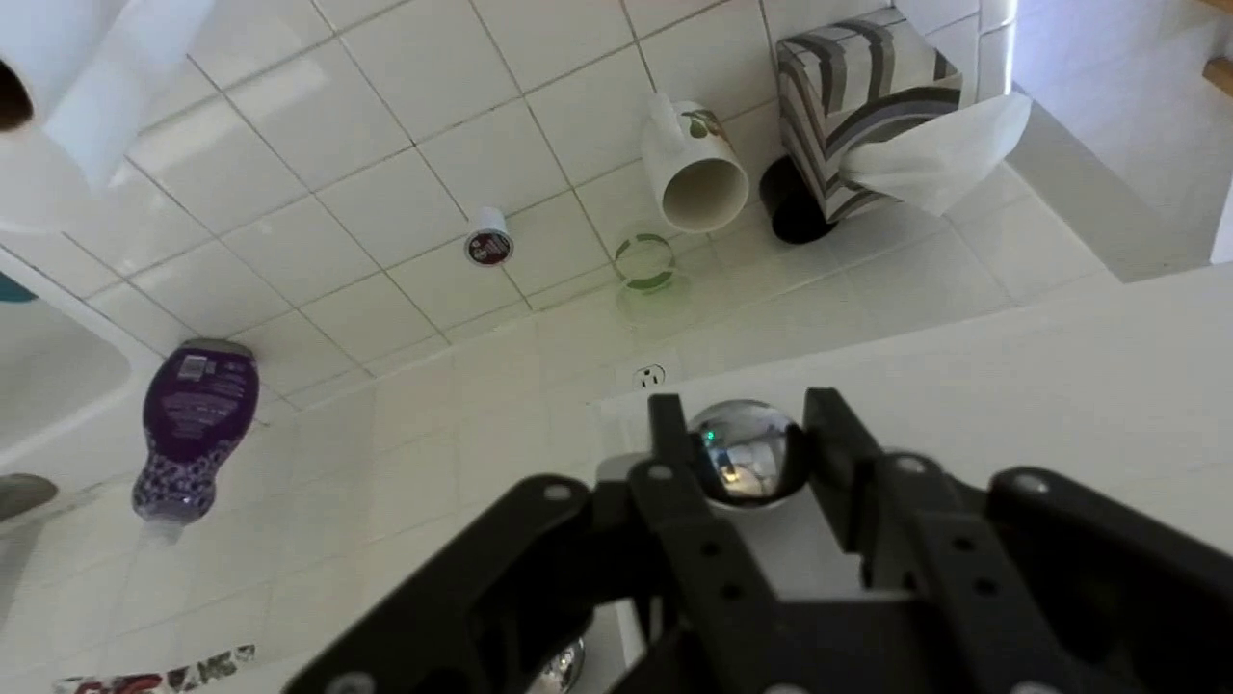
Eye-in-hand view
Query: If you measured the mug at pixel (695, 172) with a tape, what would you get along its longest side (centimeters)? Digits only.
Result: 13
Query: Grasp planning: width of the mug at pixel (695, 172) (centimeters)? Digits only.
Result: 8
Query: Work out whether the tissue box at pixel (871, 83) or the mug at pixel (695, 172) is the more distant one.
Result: mug
